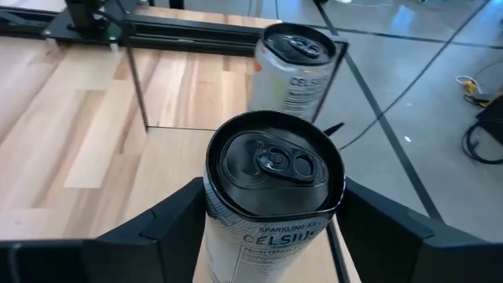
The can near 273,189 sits 0.014 meters from the gripper's fingertips.
